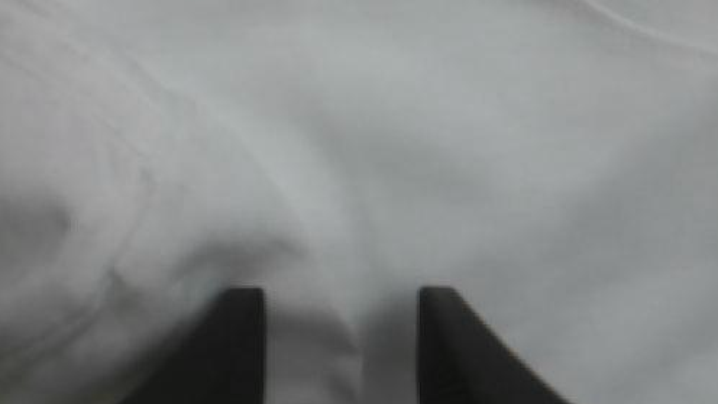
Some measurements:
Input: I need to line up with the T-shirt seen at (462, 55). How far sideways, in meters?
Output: right 0.023
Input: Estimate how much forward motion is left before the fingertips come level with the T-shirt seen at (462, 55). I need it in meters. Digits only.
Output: 0.036
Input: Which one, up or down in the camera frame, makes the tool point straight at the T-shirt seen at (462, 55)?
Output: up
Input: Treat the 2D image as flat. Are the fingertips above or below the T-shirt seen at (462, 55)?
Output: below
